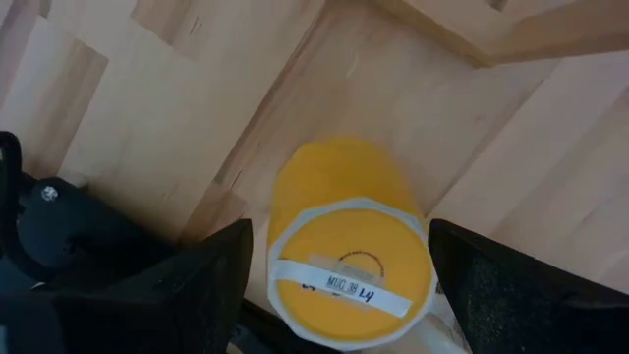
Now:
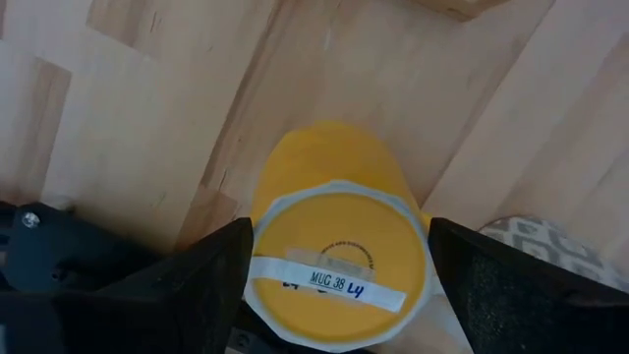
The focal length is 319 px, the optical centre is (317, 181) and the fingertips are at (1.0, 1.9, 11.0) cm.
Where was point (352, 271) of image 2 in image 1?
[365, 278]
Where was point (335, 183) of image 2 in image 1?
[357, 200]
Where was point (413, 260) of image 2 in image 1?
[420, 272]
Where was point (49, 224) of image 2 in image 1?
[64, 199]
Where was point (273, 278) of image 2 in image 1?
[294, 280]
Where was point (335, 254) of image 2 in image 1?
[351, 261]
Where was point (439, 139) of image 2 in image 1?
[444, 166]
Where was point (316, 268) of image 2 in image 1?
[333, 274]
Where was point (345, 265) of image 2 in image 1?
[359, 272]
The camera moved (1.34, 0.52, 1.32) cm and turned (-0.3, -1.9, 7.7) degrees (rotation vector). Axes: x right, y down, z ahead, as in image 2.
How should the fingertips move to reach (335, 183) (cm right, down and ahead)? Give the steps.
Match in image 1: (357, 200)
Lens distortion: small
Corrected for the turn = (357, 200) rotated by (0.3, 1.9, -7.7) degrees = (370, 192)
Disparity in x = 370 - 335 = 35 px
Pixels from centre = 370 - 317 = 53 px
Depth = (focal length * move right - pixels from centre * move ahead) / disparity = (319 * 1.34 - 53 * 1.32) / 35 = (427.46 - 69.96) / 35 = 357.5 / 35 = 10.2 cm
Right of the camera = (x - centre x) * depth / focal length = (335 - 317) * 10.2 / 319 = 0.6 cm
Down from the camera = (y - centre y) * depth / focal length = (183 - 181) * 10.2 / 319 = 0.1 cm
Offset = (right, down, depth) - fingertips = (0.6, 0.1, 10.2) - (1.0, 1.9, 11.0) = (-0.4, -1.8, -0.8) cm
Would closing now pinch that exact spot? no
